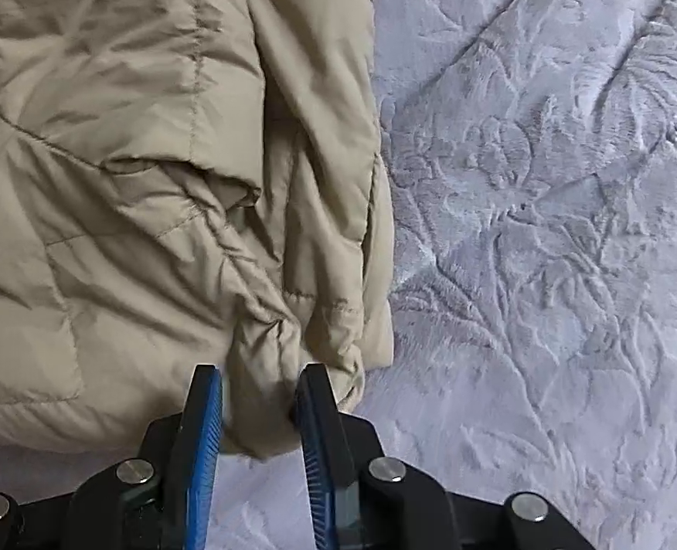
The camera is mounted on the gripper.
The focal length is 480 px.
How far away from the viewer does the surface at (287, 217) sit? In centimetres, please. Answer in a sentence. Along the camera's viewing axis, the surface at (287, 217) is 14.7 cm out.
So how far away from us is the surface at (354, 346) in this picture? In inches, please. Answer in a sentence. The camera sees the surface at (354, 346) at a depth of 6.0 in.
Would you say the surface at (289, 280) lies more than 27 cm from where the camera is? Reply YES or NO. NO
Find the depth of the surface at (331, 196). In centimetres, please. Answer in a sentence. From where the picture was taken, the surface at (331, 196) is about 15.0 cm away.
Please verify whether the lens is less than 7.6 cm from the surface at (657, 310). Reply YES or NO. NO
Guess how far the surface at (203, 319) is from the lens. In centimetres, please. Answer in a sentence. Along the camera's viewing axis, the surface at (203, 319) is 14.6 cm out.
